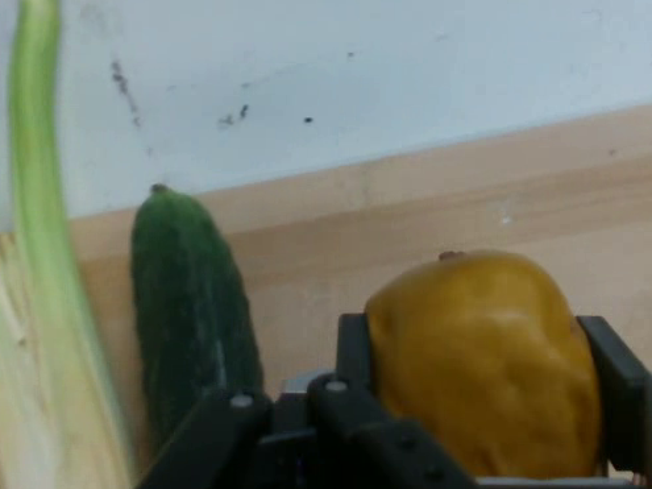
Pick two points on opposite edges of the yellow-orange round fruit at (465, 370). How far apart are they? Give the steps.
Real size ≈ 4.1 cm
Opposite edges: (377, 379), (592, 358)
Size in pixels = √((592 − 377)² + (379 − 358)²) = 216 px
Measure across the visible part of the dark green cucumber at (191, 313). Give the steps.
Real size ≈ 4.0 cm
Opposite edges: (134, 321), (249, 305)
Size in pixels = √((249 − 134)² + (321 − 305)²) = 116 px
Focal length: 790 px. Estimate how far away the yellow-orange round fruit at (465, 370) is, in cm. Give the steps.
Distance = focal length × real size / size in pixels = 790 × 4.1 / 216 = 15.0 cm
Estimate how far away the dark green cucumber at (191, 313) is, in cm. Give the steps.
Distance = focal length × real size / size in pixels = 790 × 4.0 / 116 = 27.2 cm
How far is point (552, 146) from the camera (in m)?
0.29
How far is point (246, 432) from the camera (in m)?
0.12
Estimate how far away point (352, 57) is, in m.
0.34
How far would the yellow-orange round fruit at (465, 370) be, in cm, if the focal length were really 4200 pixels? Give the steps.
Distance = focal length × real size / size in pixels = 4200 × 4.1 / 216 = 79.7 cm
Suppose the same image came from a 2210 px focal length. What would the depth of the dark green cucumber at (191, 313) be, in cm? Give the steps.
Distance = focal length × real size / size in pixels = 2210 × 4.0 / 116 = 76.2 cm
